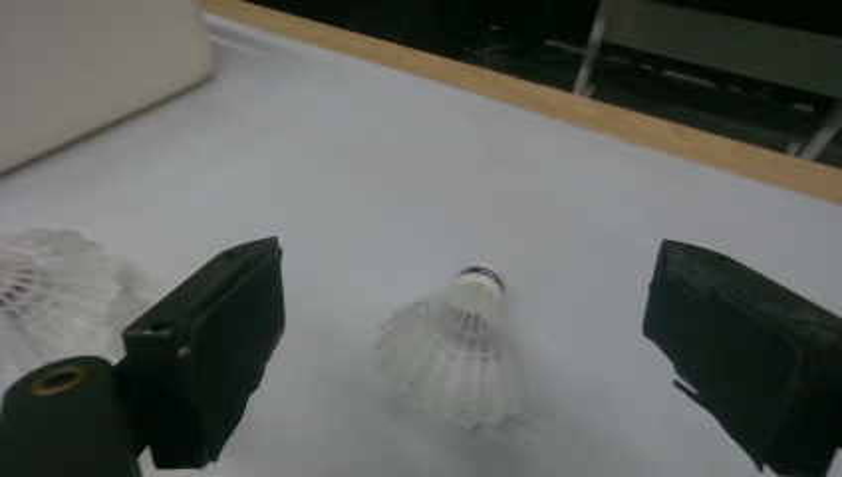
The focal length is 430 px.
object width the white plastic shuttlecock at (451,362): 6.8 centimetres
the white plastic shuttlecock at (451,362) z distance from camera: 21.1 centimetres
